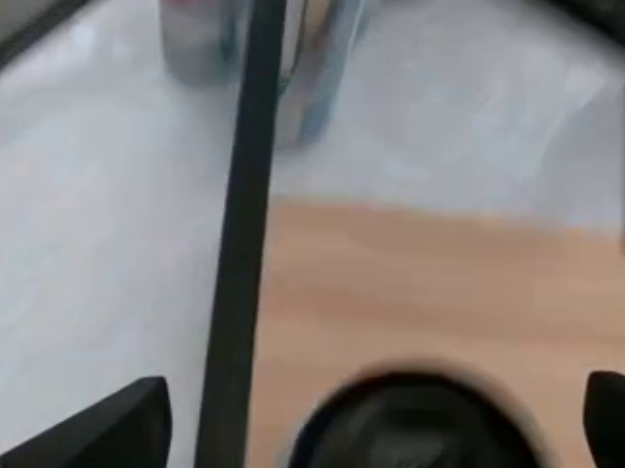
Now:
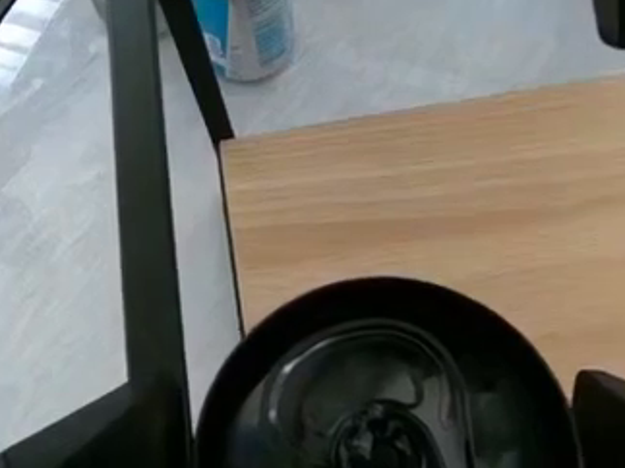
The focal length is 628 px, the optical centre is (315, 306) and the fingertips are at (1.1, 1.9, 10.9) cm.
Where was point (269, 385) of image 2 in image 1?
[351, 420]
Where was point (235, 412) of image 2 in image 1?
[322, 433]
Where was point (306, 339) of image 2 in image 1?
[380, 395]
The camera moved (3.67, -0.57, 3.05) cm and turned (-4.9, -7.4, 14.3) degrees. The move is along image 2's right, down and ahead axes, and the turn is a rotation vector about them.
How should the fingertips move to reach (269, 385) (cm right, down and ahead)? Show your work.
Same point in image 1: (351, 420)
Lens distortion: small
With the camera's turn undone = (351, 420) rotated by (4.9, 7.4, -14.3) degrees = (453, 345)
Parallax in x = 453 - 269 = 184 px
Pixels from centre = 453 - 315 = 138 px
Depth = (focal length × move right - pixels from centre × move ahead) / parallax = (628 × 3.67 - 138 × 3.05) / 184 = (2304.76 - 420.9) / 184 = 1883.86 / 184 = 10.2 cm
Right of the camera = (x - centre x) × depth / focal length = (269 - 315) × 10.2 / 628 = -0.7 cm
Down from the camera = (y - centre y) × depth / focal length = (385 - 306) × 10.2 / 628 = 1.3 cm
From the fingertips = (right, down, depth) - fingertips = (-0.7, 1.3, 10.2) - (1.1, 1.9, 10.9) = (-1.8, -0.6, -0.7) cm
Between the fingers? yes
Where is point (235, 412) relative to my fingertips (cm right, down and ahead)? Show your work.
Same point in image 1: (322, 433)
Lens distortion: small
With the camera's turn undone = (322, 433) rotated by (4.9, 7.4, -14.3) degrees = (427, 364)
Parallax in x = 427 - 235 = 192 px
Pixels from centre = 427 - 315 = 112 px
Depth = (focal length × move right - pixels from centre × move ahead) / parallax = (628 × 3.67 - 112 × 3.05) / 192 = (2304.76 - 341.6) / 192 = 1963.16 / 192 = 10.2 cm
Right of the camera = (x - centre x) × depth / focal length = (235 - 315) × 10.2 / 628 = -1.3 cm
Down from the camera = (y - centre y) × depth / focal length = (412 - 306) × 10.2 / 628 = 1.7 cm
From the fingertips = (right, down, depth) - fingertips = (-1.3, 1.7, 10.2) - (1.1, 1.9, 10.9) = (-2.4, -0.2, -0.7) cm
Between the fingers? maybe
